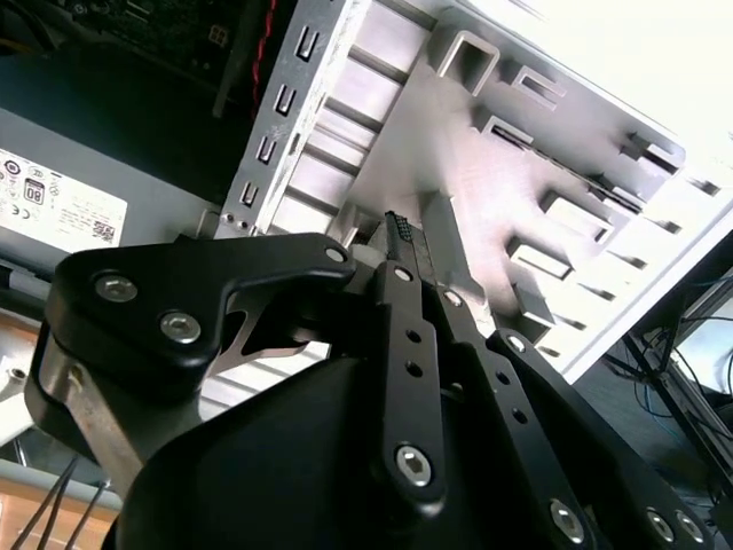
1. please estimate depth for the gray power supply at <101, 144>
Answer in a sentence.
It's 20.8 centimetres away.
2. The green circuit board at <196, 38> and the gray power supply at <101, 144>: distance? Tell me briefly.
Best guess: 13.8 centimetres.
